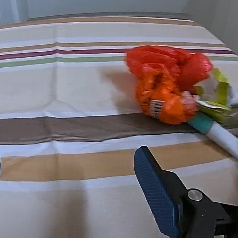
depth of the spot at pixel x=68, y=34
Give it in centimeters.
30.3 centimeters.
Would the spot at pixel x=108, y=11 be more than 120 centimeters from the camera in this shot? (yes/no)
No.
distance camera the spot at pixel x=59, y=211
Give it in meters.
0.133 meters.
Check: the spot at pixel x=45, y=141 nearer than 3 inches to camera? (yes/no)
No.
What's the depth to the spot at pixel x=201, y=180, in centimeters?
16.3 centimeters.
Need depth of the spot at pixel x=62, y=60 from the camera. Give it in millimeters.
253 millimeters.
